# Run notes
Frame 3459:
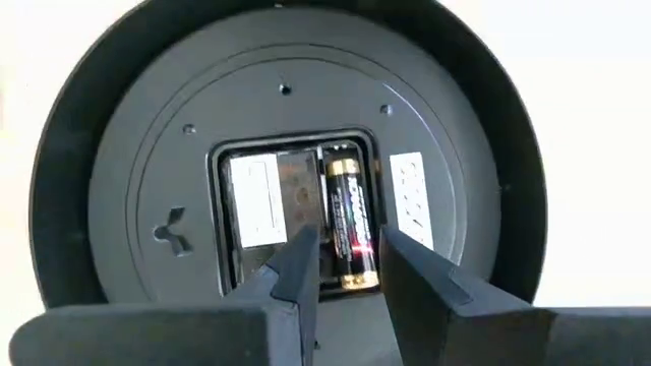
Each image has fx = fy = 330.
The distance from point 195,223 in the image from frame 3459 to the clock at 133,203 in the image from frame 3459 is 1.1 in.
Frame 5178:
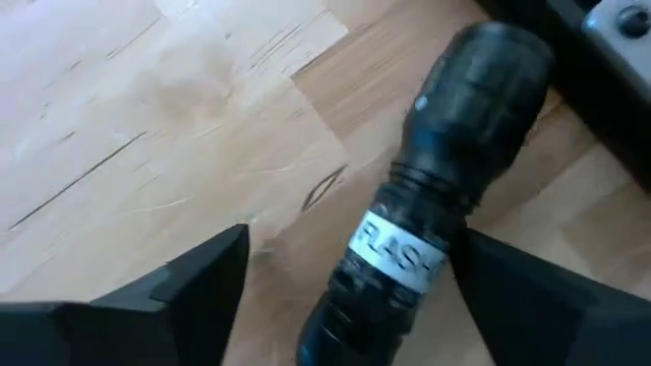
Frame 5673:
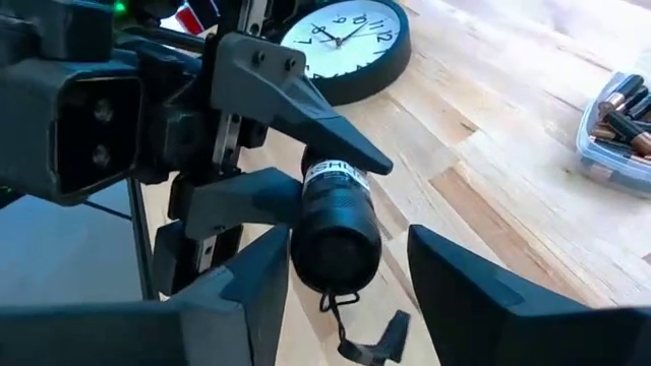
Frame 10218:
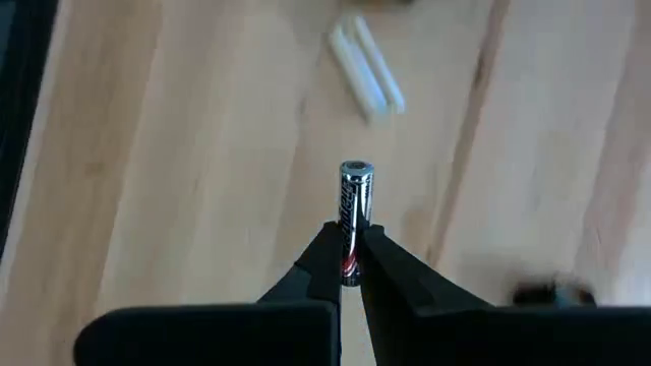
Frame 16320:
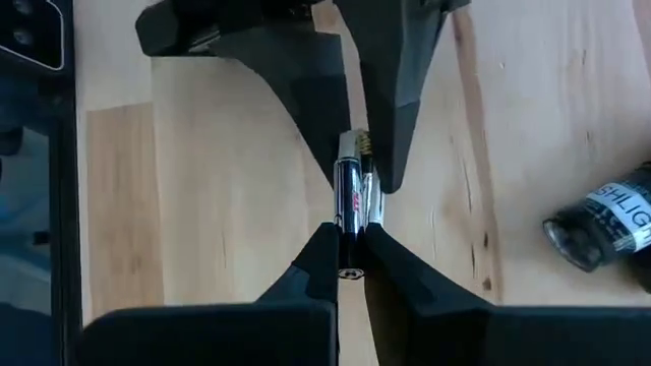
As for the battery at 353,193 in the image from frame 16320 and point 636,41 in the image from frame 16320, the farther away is point 636,41 in the image from frame 16320.
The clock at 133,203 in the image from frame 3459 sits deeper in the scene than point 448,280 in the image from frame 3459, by 2.7 in.
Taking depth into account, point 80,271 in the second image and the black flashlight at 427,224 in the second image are 4.6 in apart.
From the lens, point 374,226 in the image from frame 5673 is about 3.9 in away.
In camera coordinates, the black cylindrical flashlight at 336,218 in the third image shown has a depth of 3.8 in.
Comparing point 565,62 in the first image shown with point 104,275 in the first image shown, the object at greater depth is point 565,62 in the first image shown.
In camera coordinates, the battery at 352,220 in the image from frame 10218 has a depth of 3.9 in.
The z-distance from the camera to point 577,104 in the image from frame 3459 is 7.0 in.
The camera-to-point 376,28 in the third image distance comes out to 18.5 in.
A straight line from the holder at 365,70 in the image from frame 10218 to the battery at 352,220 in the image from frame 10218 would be 4.5 in long.
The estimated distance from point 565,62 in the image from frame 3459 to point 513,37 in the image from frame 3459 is 1.3 in.
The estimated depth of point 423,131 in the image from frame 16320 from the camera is 6.8 in.
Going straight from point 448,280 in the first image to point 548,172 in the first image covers 5.8 in.
